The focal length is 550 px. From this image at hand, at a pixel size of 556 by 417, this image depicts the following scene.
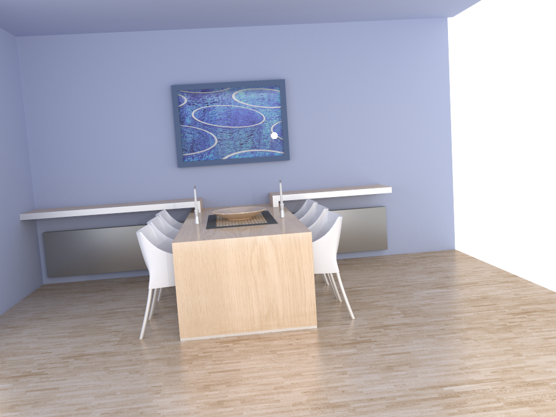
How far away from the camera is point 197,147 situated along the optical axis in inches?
239

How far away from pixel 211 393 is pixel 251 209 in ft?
7.59

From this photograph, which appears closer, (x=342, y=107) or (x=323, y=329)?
(x=323, y=329)

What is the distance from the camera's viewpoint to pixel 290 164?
20.5ft

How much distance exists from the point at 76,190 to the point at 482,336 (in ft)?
14.6

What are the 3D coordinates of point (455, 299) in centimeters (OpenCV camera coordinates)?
(146, 75, 451)

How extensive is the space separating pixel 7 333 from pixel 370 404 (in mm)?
3105

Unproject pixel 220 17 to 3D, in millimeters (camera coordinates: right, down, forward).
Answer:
(-586, -1947, 5575)

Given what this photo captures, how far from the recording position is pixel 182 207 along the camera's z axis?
18.8 ft

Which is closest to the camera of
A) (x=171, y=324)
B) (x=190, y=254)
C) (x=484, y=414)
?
(x=484, y=414)

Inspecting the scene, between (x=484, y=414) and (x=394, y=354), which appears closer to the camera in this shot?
(x=484, y=414)

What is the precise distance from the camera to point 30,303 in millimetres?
5312

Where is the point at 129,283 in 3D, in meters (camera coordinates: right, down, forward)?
(-1.59, 0.80, 5.87)

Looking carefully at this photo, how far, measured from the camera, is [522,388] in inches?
113

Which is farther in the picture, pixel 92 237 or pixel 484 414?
pixel 92 237

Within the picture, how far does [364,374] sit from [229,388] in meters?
0.78

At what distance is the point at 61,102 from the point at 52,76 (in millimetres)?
293

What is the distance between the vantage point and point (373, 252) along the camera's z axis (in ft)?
21.2

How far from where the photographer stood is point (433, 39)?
20.5 feet

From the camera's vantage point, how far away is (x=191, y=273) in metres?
3.92

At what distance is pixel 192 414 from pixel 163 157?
3.76m

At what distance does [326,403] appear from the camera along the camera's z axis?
2862 millimetres

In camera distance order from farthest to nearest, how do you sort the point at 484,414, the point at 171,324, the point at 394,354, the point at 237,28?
1. the point at 237,28
2. the point at 171,324
3. the point at 394,354
4. the point at 484,414
